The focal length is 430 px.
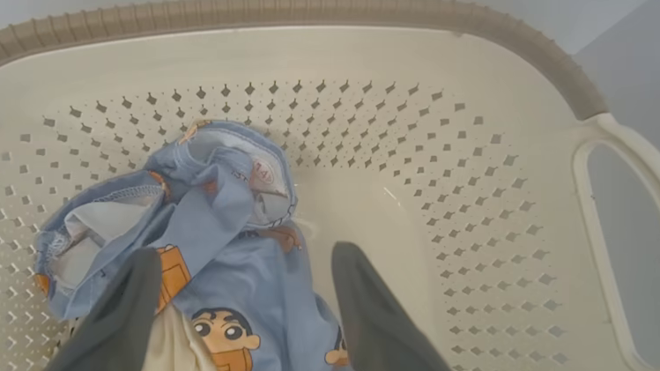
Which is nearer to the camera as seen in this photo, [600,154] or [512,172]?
[600,154]

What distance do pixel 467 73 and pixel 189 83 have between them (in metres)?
0.130

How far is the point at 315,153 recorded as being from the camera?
0.274 m

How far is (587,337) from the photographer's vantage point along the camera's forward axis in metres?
0.199

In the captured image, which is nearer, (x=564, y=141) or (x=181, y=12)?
(x=181, y=12)

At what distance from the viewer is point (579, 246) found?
203 mm

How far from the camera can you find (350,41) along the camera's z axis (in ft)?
0.654

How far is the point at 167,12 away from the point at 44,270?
142 mm

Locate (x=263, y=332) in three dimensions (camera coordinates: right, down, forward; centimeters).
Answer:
(-3.3, 7.4, 21.5)

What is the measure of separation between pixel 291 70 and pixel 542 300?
16.0 cm

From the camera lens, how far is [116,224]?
0.211m

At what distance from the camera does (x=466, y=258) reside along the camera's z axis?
0.265 metres

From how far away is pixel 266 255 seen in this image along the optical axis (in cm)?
23.0

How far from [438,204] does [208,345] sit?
0.160 meters

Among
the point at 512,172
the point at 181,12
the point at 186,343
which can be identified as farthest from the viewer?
the point at 512,172

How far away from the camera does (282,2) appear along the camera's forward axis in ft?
0.602

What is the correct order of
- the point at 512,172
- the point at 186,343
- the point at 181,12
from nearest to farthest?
the point at 181,12 → the point at 186,343 → the point at 512,172

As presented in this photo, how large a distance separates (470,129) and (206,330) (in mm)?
167

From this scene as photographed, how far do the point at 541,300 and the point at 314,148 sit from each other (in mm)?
141

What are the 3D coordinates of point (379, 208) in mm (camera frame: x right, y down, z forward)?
(32, 15, 294)

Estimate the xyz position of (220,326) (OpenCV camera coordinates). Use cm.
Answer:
(-5.2, 6.8, 20.4)

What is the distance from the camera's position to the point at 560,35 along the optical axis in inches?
11.95
